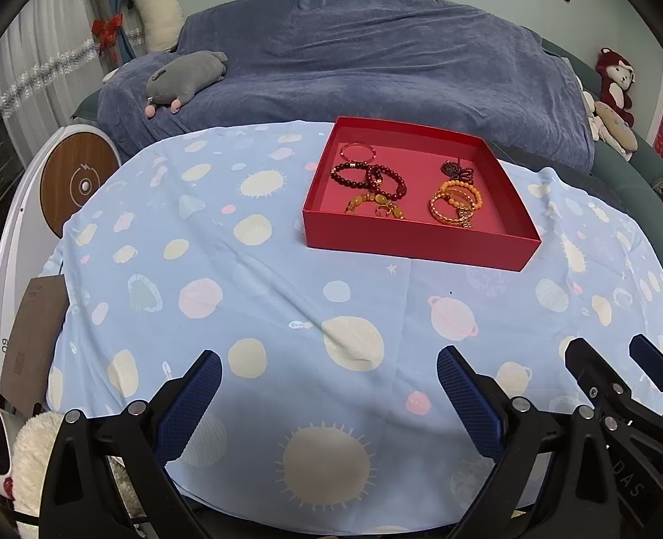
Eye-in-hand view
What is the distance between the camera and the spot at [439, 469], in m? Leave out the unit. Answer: 0.141
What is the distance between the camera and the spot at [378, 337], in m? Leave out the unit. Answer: 0.210
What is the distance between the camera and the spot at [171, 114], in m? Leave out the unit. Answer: 0.790
